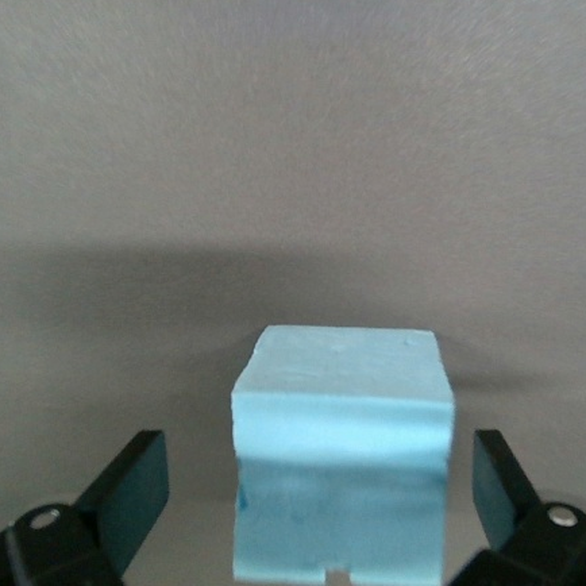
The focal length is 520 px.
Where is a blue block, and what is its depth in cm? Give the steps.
Pixel: (344, 409)
Opposite edges: (236, 452), (448, 459)
Span in pixels = √((448 - 236)² + (459 - 452)²) = 212 px
True span ≈ 5.5 cm
Distance from the camera = focal length · true span / span in pixels = 520 · 5.5 / 212 = 13.5 cm
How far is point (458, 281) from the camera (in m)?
0.195
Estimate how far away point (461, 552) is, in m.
0.217
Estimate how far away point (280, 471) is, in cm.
13.7
